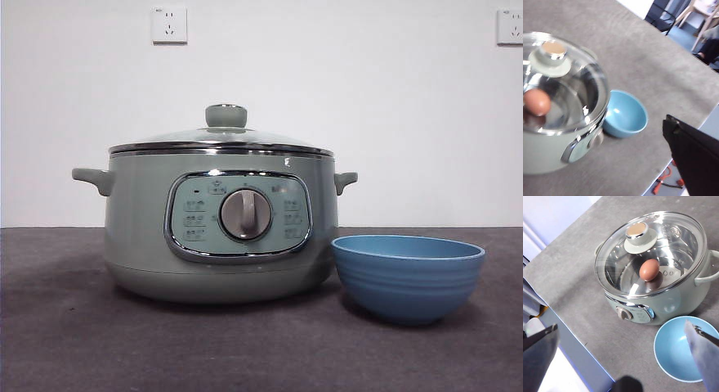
the brown egg at (537, 101) horizontal side vs hand: Left.
approach-axis distance from the gripper tips to the brown egg at (537, 101): 255 mm.
